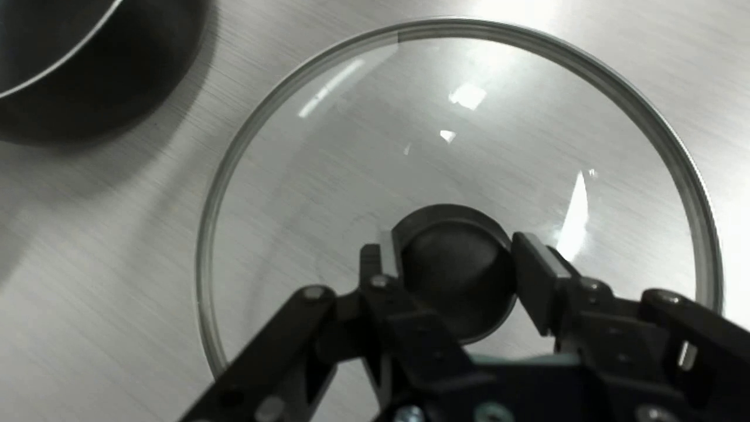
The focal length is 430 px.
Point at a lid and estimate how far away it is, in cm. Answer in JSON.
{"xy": [459, 112], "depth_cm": 31.8}
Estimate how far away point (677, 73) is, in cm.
29.9
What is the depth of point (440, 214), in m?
0.165
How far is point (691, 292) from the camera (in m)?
0.278
